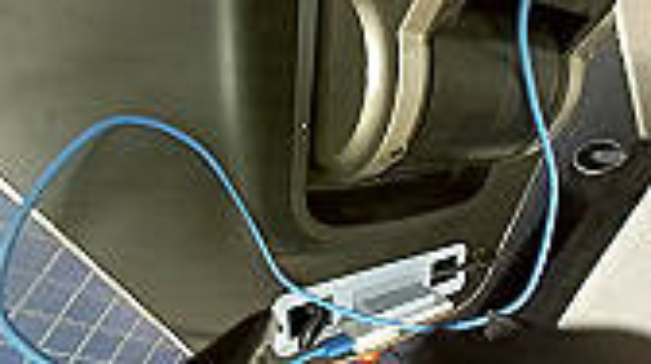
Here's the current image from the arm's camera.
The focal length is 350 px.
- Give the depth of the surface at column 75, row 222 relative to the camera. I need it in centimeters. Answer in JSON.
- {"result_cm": 18.6}
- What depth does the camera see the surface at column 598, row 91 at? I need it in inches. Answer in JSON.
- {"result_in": 43.0}
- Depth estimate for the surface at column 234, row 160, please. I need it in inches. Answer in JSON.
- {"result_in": 8.8}
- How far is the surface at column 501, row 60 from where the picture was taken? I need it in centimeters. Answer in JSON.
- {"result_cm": 19.5}
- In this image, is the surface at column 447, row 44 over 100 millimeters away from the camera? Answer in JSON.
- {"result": true}
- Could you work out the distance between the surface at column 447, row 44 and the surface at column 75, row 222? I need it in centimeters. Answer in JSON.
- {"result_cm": 21.7}
